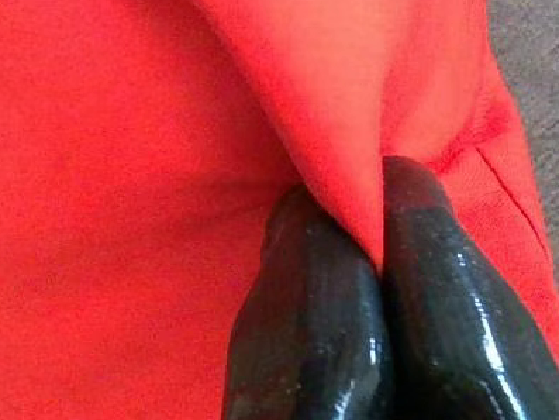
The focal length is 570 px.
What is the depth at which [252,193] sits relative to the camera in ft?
0.292

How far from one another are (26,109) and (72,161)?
1.2cm

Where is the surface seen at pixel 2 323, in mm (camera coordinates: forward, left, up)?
(119, 59, -24)

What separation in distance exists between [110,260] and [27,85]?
0.112ft

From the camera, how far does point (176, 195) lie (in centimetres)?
9.3

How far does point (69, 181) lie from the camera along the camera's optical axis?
9.7cm

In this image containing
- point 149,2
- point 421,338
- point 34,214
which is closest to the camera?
point 421,338

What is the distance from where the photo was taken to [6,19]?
93 mm

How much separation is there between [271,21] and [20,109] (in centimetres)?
5.2

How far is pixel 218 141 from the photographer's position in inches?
3.36

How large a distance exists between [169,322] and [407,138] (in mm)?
55

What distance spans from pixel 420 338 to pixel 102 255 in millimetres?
65

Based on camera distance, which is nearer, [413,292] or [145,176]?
[413,292]

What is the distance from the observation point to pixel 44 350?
119 mm

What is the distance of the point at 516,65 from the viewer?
170 millimetres

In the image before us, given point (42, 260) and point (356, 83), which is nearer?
point (356, 83)

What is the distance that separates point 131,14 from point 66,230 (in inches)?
1.63

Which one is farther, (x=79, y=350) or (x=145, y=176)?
(x=79, y=350)

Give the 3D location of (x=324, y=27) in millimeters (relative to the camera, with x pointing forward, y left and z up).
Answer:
(70, -6, 23)

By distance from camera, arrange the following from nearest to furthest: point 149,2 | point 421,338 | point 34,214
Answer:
1. point 421,338
2. point 149,2
3. point 34,214

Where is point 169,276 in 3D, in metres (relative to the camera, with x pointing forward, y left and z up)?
(0.103, 0.020, -0.012)

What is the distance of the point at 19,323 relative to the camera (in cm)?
11.7

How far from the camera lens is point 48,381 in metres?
0.123
